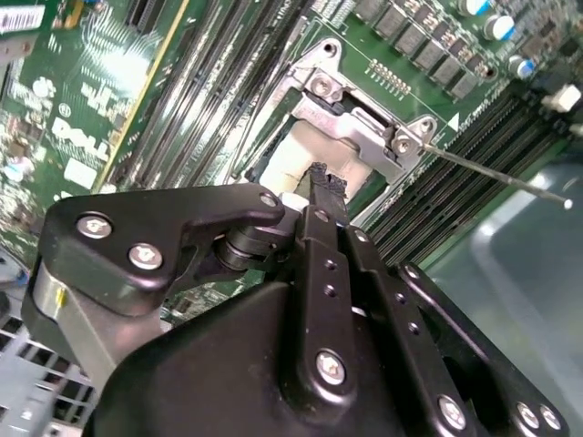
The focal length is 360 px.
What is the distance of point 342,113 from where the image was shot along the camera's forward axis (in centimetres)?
15.9

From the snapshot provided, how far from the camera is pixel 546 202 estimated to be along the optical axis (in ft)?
0.564

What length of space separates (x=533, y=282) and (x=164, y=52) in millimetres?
174

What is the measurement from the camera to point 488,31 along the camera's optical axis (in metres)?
0.140

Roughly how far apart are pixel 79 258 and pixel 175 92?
10.8 cm

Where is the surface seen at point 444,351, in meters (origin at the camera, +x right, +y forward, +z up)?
(0.043, 0.101, -0.038)

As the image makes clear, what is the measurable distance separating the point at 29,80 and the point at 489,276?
229mm

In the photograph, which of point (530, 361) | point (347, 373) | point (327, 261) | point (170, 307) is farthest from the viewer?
point (170, 307)

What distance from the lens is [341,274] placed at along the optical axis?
0.091m

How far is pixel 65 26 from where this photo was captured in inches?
5.24

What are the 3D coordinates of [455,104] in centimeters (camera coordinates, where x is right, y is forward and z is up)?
(7.3, 15.9, 5.0)

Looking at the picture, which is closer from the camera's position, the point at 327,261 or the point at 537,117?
the point at 327,261

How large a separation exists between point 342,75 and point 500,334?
0.131m

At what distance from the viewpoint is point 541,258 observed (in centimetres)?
15.9

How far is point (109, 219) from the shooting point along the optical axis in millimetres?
74

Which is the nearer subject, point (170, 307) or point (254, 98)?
point (254, 98)

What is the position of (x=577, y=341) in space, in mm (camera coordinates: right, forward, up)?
(106, 132, -46)

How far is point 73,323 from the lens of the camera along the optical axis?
0.069 m

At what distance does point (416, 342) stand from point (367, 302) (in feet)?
0.063

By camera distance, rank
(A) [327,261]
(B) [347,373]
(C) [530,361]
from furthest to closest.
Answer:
(C) [530,361] > (A) [327,261] > (B) [347,373]

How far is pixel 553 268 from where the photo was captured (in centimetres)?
15.3

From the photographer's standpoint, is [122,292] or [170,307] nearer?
[122,292]

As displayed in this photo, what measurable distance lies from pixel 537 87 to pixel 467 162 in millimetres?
42
